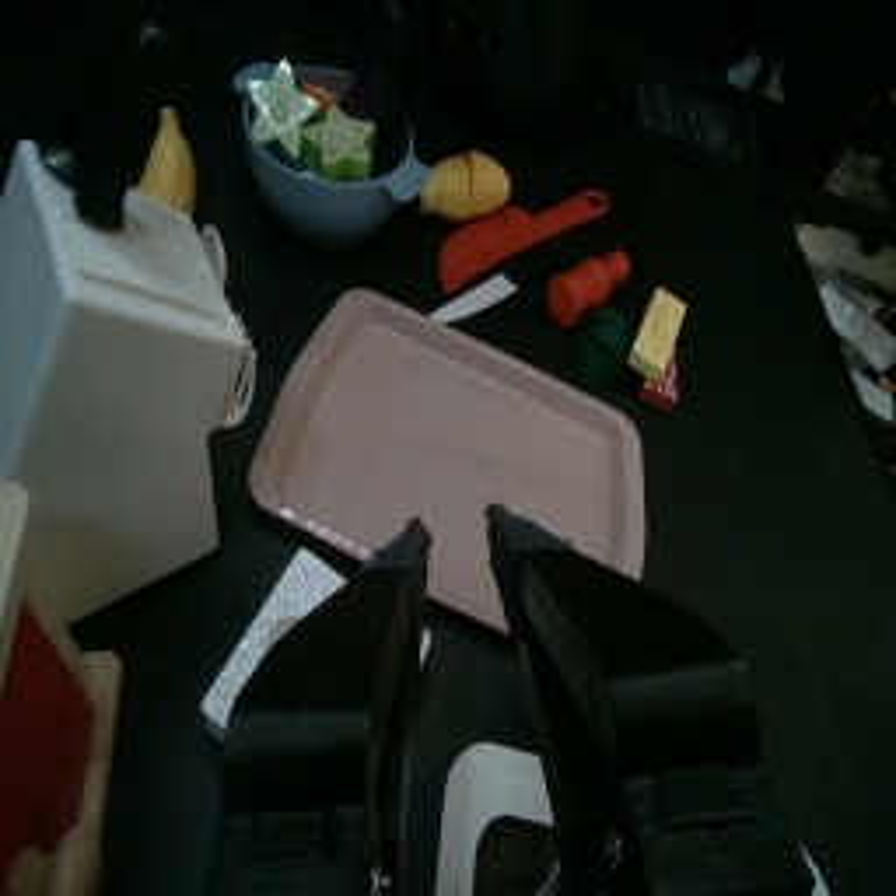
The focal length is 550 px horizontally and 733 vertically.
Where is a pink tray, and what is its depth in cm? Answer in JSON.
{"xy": [390, 414], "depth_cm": 35.3}
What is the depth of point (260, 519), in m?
0.299
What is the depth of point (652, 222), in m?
0.531
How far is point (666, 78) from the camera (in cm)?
65.6
